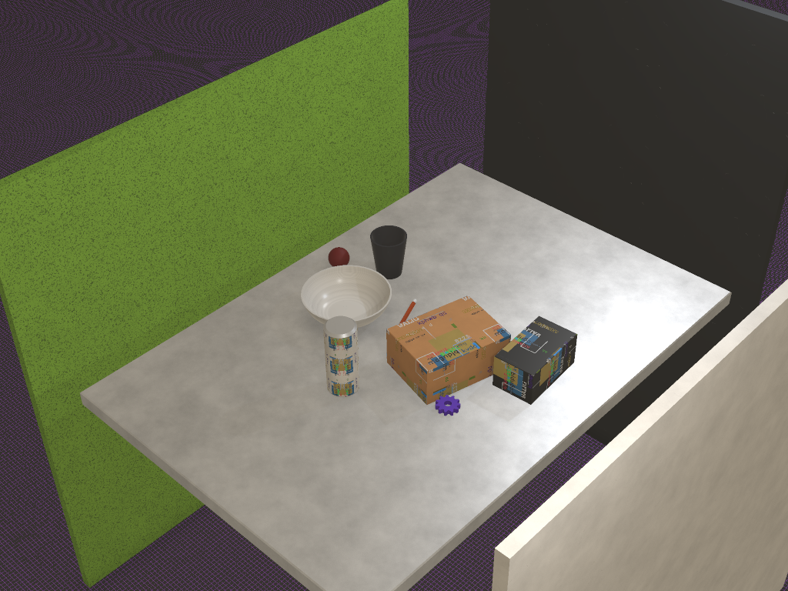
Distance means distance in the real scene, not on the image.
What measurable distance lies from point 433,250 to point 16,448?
1165 millimetres

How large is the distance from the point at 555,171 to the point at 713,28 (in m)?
0.505

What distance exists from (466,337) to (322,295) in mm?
313

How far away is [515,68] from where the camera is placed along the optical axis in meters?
2.293

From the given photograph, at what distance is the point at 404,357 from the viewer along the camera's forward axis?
184.6 cm

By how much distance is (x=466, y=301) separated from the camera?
1923mm

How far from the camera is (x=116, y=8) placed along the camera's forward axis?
4.521 meters

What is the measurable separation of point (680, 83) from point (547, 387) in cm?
61.2

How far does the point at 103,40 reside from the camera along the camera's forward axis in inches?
169.52

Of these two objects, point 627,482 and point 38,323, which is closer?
point 627,482

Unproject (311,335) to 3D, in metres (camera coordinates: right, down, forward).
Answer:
(-0.143, 0.068, 1.974)

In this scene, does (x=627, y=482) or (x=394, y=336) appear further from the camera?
(x=394, y=336)

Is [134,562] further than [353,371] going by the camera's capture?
Yes

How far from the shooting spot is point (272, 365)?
1913 millimetres

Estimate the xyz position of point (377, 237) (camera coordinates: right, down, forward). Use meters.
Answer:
(-0.030, -0.106, 2.086)

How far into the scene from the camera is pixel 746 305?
2164mm

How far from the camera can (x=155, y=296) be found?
212.9 centimetres
